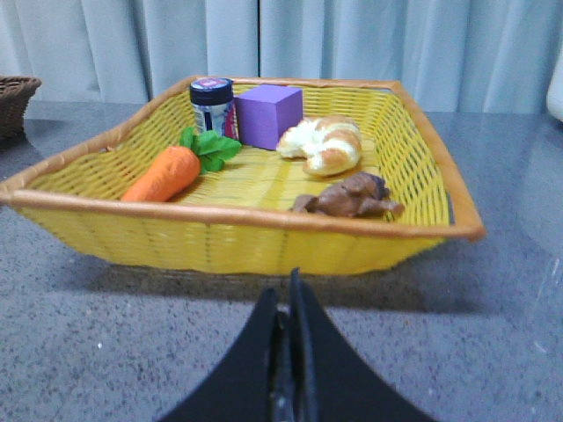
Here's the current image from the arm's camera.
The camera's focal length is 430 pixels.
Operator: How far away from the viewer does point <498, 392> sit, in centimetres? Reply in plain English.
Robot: The camera is 22.2 cm from point <498, 392>.
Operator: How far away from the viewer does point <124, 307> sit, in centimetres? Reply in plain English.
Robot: The camera is 27.9 cm from point <124, 307>.
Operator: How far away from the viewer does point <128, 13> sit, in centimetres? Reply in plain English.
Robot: The camera is 69.9 cm from point <128, 13>.
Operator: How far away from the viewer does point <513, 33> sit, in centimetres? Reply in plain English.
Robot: The camera is 66.3 cm from point <513, 33>.
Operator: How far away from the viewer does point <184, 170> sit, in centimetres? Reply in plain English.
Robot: The camera is 40.1 cm from point <184, 170>.
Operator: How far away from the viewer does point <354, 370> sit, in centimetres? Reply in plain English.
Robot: The camera is 7.4 cm from point <354, 370>.
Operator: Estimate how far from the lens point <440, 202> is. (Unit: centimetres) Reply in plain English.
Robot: 28.7 cm.
